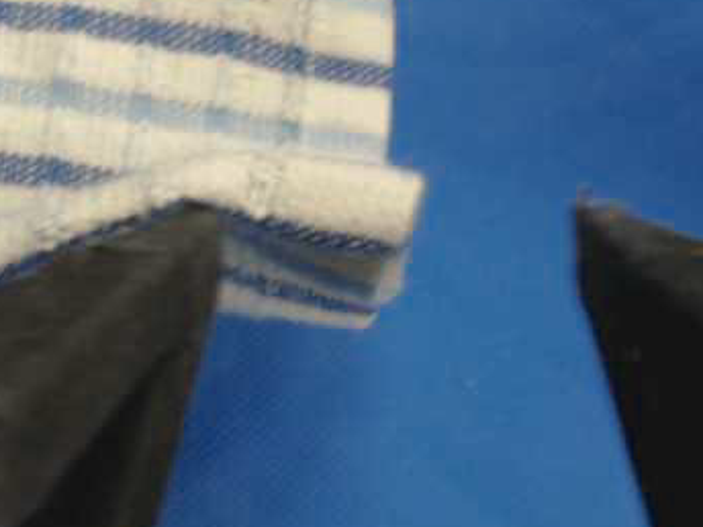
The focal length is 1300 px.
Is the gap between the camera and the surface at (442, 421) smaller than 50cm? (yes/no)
Yes.
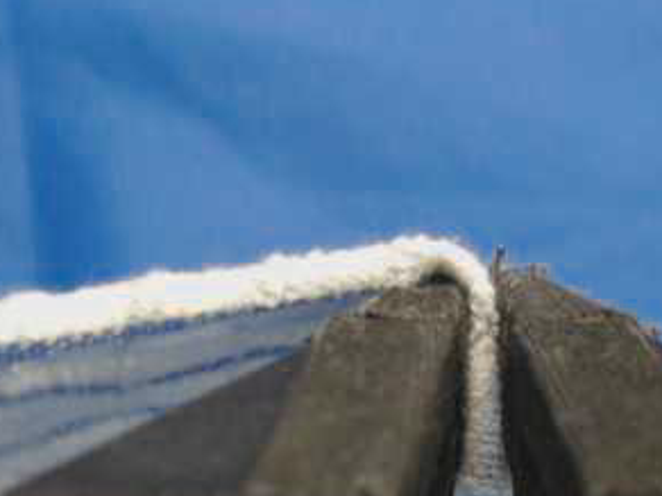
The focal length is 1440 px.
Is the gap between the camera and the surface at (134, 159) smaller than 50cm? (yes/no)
Yes.
